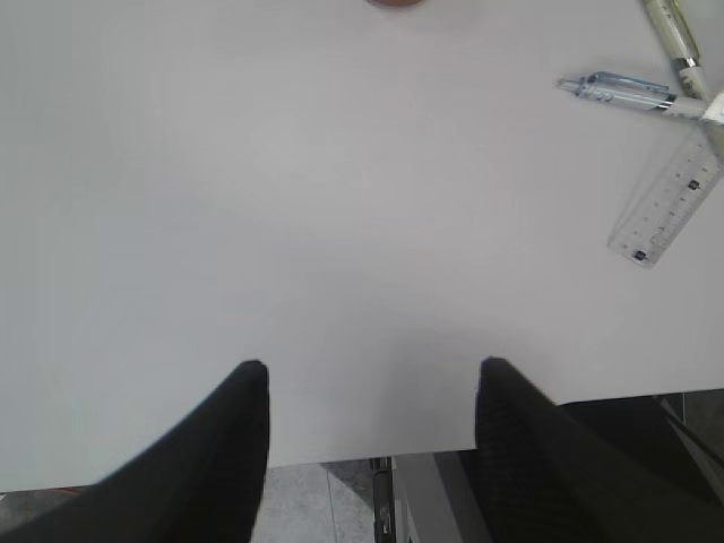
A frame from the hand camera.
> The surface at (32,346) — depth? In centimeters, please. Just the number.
34.7
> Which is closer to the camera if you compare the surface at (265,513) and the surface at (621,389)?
surface at (621,389)
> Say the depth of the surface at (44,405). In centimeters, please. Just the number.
35.1
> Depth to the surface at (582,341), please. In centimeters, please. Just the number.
34.9
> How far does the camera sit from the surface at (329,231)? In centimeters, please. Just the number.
34.2
